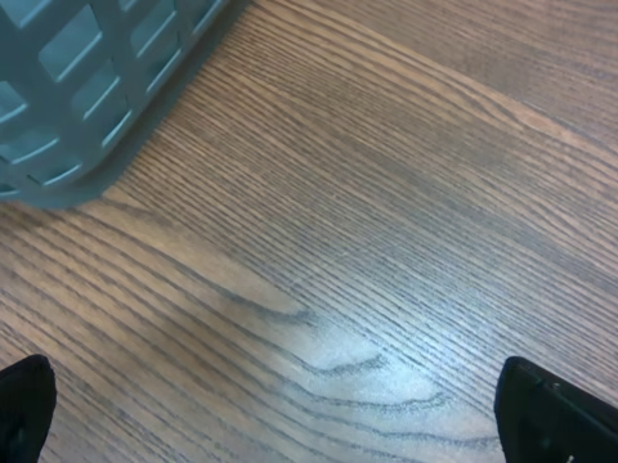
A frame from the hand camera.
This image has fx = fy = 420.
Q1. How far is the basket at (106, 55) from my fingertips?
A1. 0.111 metres.

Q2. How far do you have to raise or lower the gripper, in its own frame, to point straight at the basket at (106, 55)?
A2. 0.065 metres up.

